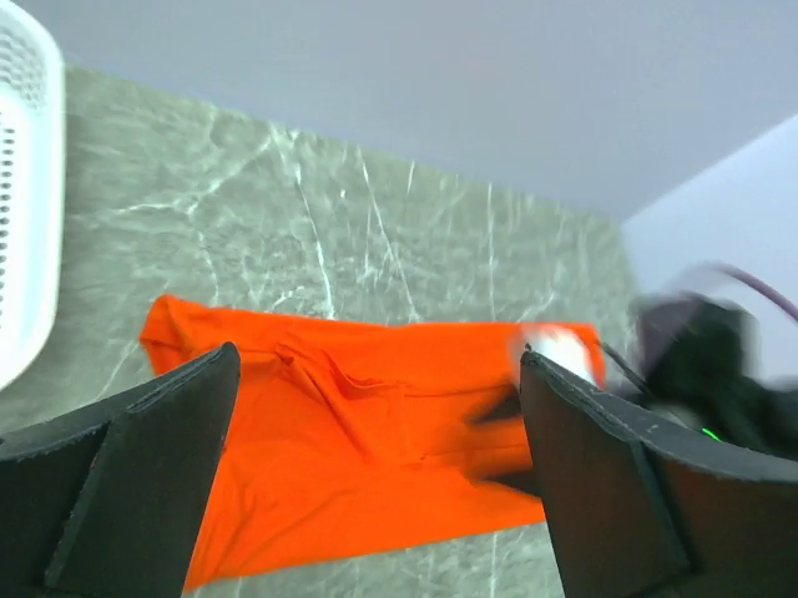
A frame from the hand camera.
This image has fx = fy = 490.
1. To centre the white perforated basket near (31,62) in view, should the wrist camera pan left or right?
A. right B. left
B
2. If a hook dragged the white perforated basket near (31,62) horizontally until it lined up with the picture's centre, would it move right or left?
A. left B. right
B
